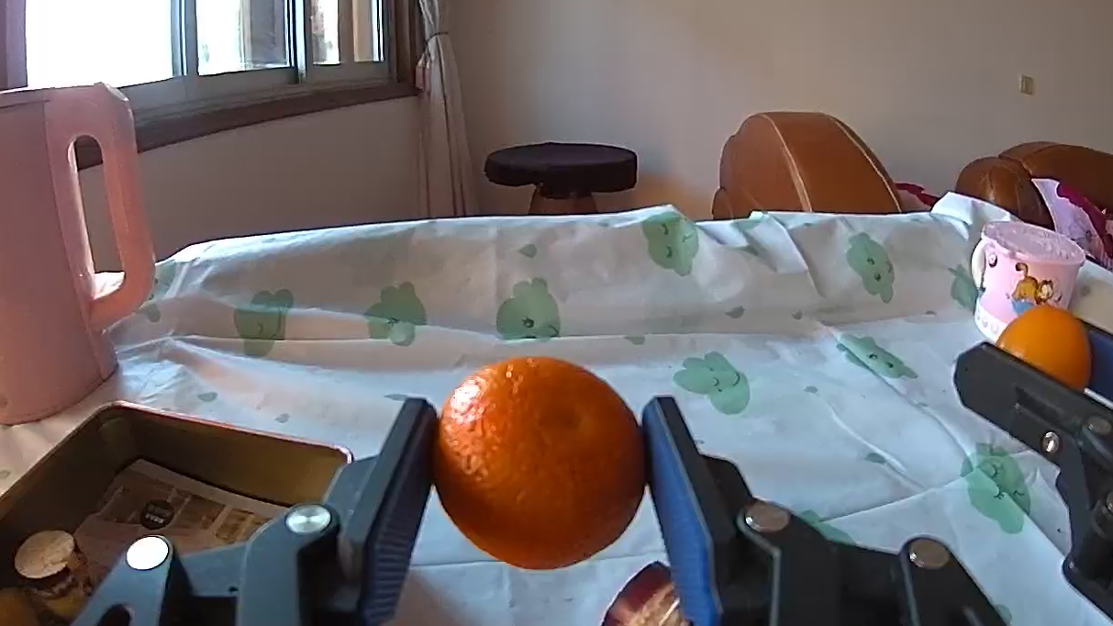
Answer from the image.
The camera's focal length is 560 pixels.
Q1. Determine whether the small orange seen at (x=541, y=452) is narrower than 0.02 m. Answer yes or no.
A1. no

